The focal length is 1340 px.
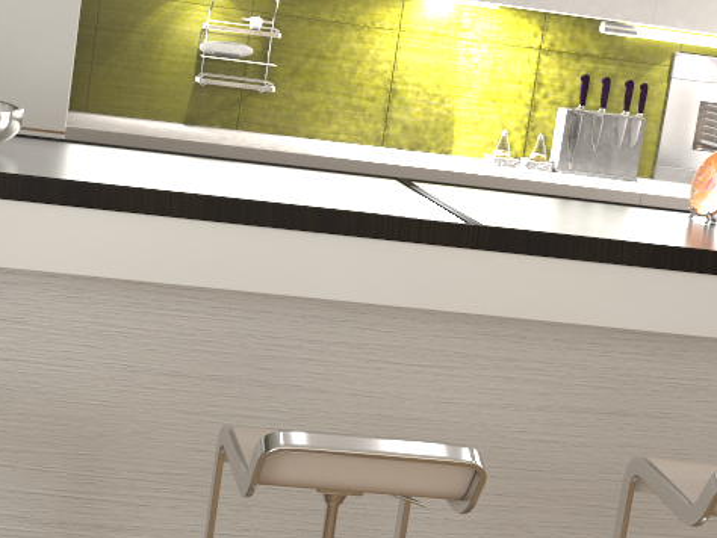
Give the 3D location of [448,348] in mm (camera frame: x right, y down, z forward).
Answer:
(207, 183, 3197)

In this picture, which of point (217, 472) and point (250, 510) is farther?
point (250, 510)

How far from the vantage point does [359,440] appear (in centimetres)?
228

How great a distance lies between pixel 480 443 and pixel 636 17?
6.05 ft

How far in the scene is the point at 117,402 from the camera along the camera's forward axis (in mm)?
3043

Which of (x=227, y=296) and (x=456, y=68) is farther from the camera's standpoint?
(x=456, y=68)

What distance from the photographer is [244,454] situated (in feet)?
8.04

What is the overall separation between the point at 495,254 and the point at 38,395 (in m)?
1.06

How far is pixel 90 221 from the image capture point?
2732 mm

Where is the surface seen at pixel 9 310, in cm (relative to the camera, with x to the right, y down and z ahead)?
(-77, 9, 294)

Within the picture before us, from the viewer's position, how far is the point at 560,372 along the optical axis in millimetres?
3275

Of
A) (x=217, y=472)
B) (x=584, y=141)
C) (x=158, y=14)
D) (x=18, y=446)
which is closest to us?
(x=217, y=472)

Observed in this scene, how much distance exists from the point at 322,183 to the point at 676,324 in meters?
0.87

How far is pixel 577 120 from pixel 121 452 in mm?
2285

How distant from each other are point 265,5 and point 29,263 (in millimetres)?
2036

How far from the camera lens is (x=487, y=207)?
325 cm

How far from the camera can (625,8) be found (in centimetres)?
446

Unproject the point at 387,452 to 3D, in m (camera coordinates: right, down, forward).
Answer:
(0.05, 0.30, 2.28)

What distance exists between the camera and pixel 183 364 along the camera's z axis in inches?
120

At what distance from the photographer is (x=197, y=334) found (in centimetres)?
305

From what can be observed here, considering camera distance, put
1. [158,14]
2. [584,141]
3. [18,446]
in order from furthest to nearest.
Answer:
1. [584,141]
2. [158,14]
3. [18,446]

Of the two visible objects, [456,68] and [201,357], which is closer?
[201,357]

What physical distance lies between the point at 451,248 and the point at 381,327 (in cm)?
32
